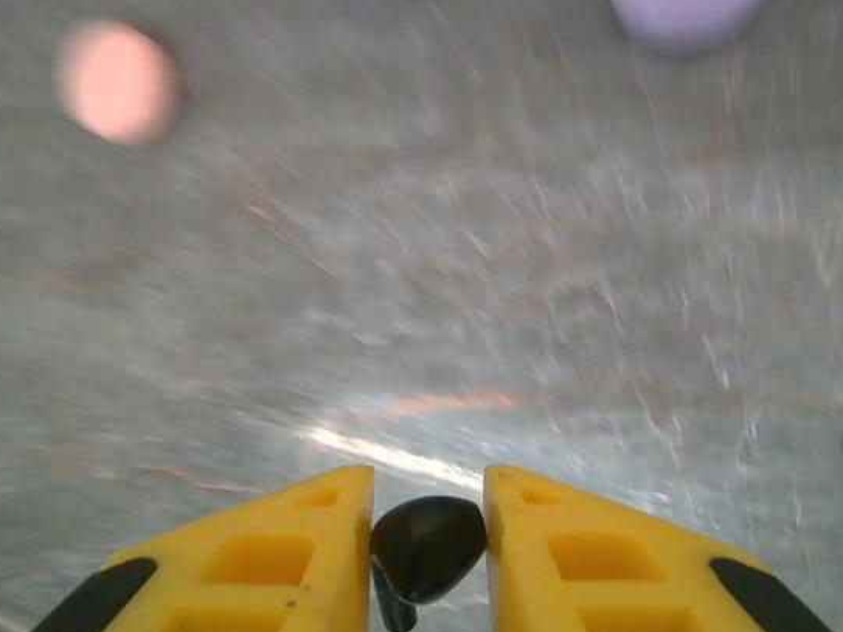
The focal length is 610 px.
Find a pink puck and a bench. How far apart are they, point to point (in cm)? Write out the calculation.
Pink puck: pixel (117, 83), depth ≈ 25.9 cm
Bench: pixel (440, 253), depth ≈ 23.9 cm
Difference in the image plane ≈ 15.7 cm
Depth difference = 25.9 - 23.9 = 2.0 cm
Total distance = √(difference in the image plane² + depth difference²) = √(15.7² + 2.0²) = 15.8 cm
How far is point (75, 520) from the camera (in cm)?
31.2
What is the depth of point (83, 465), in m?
0.31
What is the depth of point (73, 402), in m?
0.31
